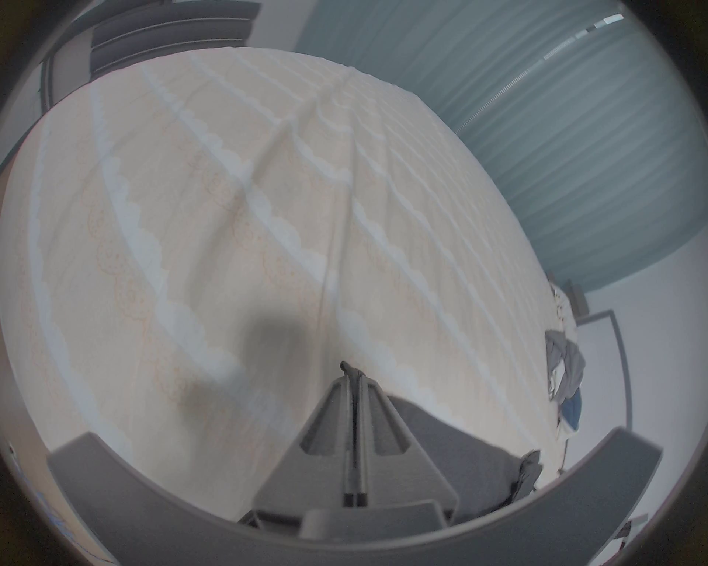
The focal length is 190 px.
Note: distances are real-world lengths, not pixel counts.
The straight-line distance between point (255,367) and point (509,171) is 1608 mm.
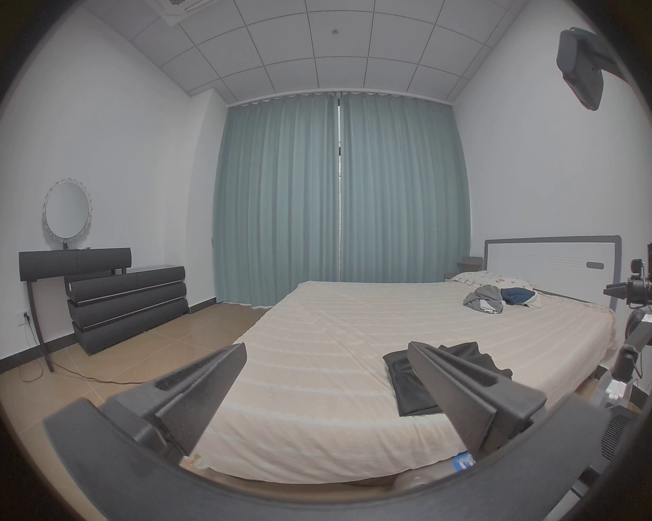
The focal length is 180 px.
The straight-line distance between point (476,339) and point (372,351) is 411 mm.
